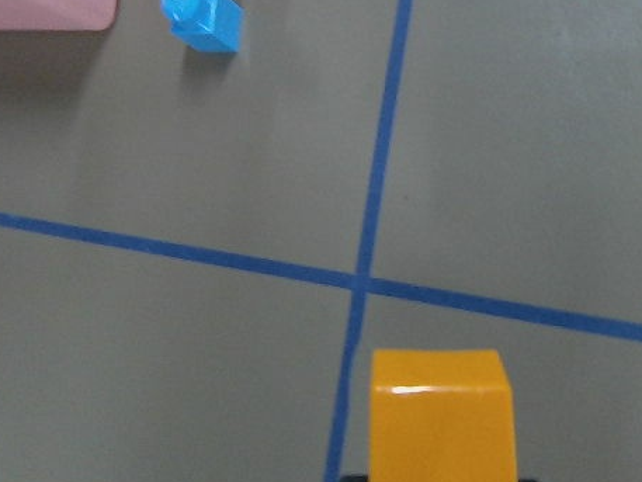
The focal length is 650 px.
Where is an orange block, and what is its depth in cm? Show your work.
Location: (443, 439)
Edges: (371, 425), (513, 425)
Apparent size = 513 - 371 = 142 px
Actual size ≈ 3.2 cm
Distance = focal length · actual size / apparent size = 650 · 3.2 / 142 = 14.6 cm
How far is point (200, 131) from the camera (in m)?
0.452
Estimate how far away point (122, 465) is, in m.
0.428
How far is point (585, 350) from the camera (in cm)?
37.3
